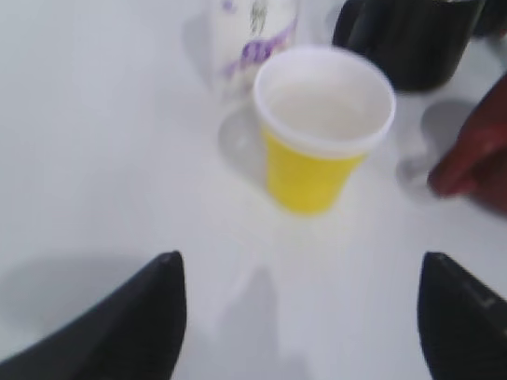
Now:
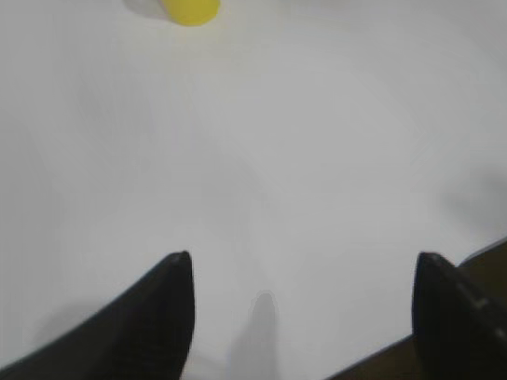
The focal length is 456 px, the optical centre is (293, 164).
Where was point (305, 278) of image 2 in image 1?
out of view
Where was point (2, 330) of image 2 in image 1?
out of view
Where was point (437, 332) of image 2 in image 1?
on the gripper
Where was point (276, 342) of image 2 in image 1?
out of view
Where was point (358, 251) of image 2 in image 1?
out of view
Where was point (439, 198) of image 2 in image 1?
out of view
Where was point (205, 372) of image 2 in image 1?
out of view
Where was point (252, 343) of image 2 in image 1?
out of view
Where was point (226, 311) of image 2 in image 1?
out of view
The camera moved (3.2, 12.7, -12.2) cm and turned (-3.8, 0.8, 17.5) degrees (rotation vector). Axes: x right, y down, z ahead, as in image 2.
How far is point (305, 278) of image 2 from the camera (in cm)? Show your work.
In image 1: out of view, so can't triangulate
Estimated depth ~ 27.6 cm
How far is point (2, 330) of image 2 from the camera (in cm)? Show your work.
In image 1: out of view, so can't triangulate
Estimated depth ~ 27.0 cm
